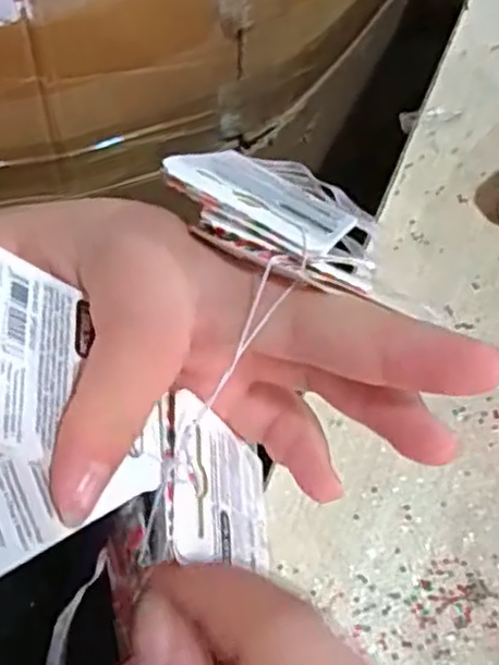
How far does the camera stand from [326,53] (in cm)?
60.9

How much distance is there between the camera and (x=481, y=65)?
51.6 cm

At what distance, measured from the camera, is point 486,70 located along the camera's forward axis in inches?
20.29

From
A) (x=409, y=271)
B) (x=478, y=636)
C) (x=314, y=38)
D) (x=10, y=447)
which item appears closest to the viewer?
(x=10, y=447)

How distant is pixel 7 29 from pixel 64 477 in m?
0.341

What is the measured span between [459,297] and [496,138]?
128 millimetres

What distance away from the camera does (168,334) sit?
159 mm

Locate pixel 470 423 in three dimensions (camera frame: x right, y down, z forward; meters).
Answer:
(0.117, 0.048, 0.400)

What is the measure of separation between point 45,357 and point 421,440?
0.285 ft

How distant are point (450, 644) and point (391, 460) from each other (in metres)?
0.087

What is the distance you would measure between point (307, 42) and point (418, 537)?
0.367 meters

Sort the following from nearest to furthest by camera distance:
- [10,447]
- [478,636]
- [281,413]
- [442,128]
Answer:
[10,447], [281,413], [478,636], [442,128]

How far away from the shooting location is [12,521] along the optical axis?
144 mm

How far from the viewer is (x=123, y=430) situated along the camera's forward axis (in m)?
0.152

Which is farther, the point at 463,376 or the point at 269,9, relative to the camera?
the point at 269,9

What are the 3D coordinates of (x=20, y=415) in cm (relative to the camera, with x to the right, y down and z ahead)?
(-4.6, 1.6, 15.0)

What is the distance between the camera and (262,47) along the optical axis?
52.1cm

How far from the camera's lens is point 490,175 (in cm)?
47.3

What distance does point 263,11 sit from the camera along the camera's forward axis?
49.3cm

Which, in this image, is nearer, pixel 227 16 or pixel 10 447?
pixel 10 447

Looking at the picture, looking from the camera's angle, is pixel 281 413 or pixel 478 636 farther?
pixel 478 636

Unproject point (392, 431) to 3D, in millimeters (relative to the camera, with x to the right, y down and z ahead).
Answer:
(33, 23, 176)

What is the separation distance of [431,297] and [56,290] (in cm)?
29.9
